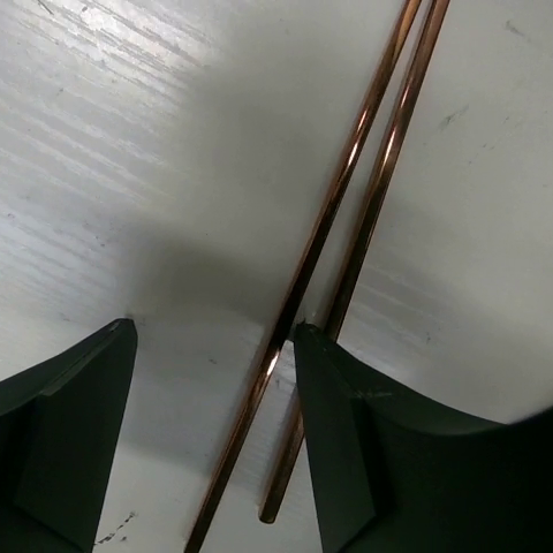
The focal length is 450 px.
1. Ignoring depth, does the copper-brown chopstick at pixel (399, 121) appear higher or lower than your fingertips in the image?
Higher.
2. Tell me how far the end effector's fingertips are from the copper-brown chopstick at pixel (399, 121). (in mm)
85 millimetres.
